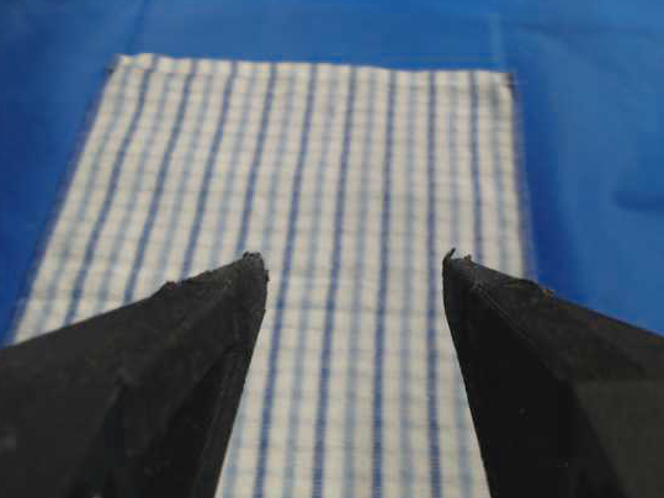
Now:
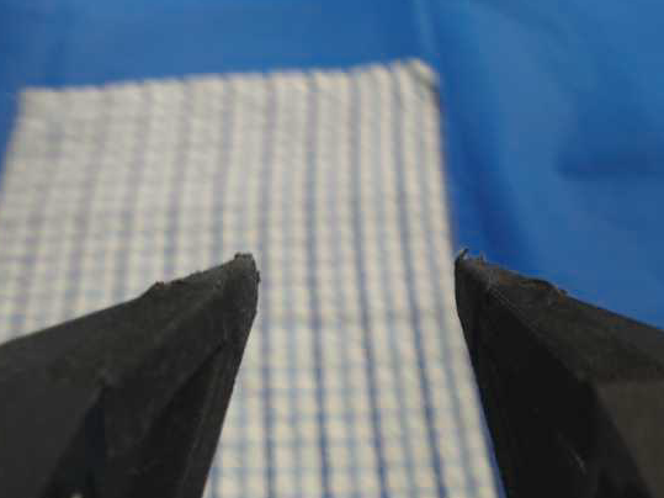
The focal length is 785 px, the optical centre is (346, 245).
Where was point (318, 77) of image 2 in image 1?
[398, 71]
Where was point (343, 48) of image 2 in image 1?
[428, 50]
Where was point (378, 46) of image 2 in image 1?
[463, 53]
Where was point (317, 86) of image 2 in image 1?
[399, 82]
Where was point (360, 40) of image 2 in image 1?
[445, 45]
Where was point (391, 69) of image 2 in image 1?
[473, 75]
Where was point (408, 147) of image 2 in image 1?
[483, 147]
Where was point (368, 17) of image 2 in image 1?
[455, 26]
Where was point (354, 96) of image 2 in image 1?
[434, 95]
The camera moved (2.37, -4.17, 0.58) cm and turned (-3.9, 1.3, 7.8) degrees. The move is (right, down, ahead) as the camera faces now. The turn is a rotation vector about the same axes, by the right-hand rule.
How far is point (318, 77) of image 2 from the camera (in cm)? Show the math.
Same point in image 1: (398, 71)
Lens distortion: small
Corrected for the turn = (398, 71) rotated by (3.9, -1.3, -7.8) degrees = (353, 10)
Shift in y = 10 - 77 = -67 px
Pixels from centre = 10 - 245 = -235 px
Depth = (focal length * move down - pixels from centre * move ahead) / shift = (785 * (-4.17) - (-235) * 0.58) / (-67) = (-3273.45 - (-136.3)) / (-67) = -3137.15 / (-67) = 46.8 cm
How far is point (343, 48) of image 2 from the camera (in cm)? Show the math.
Same point in image 1: (428, 50)
Lens distortion: small
Corrected for the turn = (428, 50) rotated by (3.9, -1.3, -7.8) degrees = (380, -16)
Shift in y = -16 - 48 = -64 px
Pixels from centre = -16 - 245 = -261 px
Depth = (focal length * move down - pixels from centre * move ahead) / shift = (785 * (-4.17) - (-261) * 0.58) / (-64) = (-3273.45 - (-151.38)) / (-64) = -3122.07 / (-64) = 48.8 cm
